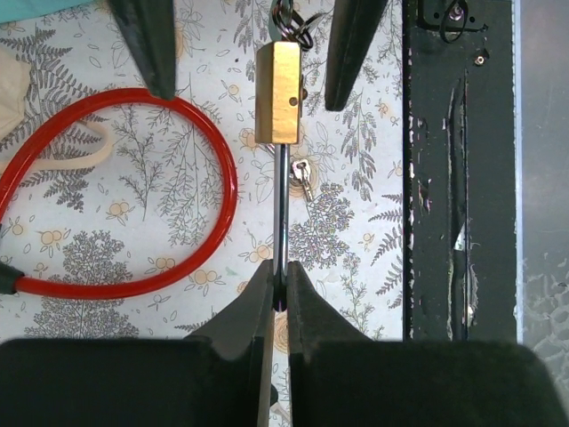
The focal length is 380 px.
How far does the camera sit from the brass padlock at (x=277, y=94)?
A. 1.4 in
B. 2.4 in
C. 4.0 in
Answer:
C.
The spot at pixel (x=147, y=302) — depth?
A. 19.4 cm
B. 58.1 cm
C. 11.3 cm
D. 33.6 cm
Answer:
D.
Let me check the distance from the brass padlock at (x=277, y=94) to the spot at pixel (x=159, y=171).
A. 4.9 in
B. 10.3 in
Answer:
B.
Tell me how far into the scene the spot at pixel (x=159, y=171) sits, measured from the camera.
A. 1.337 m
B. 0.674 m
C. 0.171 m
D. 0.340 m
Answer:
D.
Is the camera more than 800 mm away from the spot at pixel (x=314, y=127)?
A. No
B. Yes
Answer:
A.
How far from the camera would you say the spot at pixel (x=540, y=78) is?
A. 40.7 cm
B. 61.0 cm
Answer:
A.
